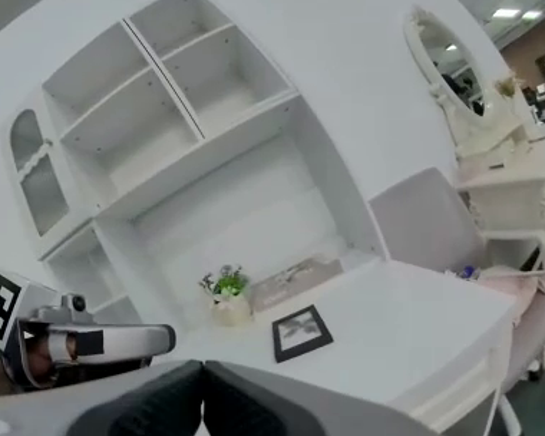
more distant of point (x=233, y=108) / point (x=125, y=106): point (x=233, y=108)
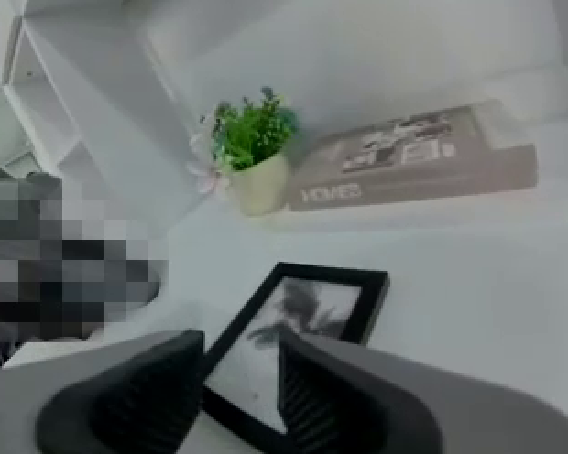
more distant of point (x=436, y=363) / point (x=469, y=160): point (x=469, y=160)
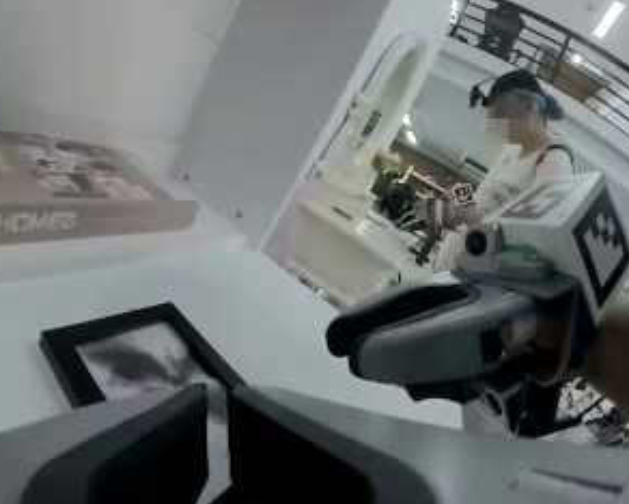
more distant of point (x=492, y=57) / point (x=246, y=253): point (x=492, y=57)
